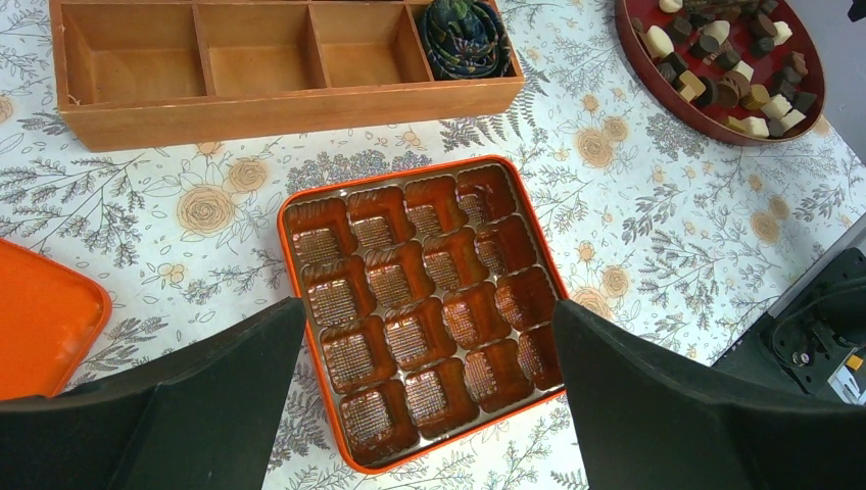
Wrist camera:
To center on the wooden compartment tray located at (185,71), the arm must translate left.
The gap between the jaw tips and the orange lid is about 272 mm.
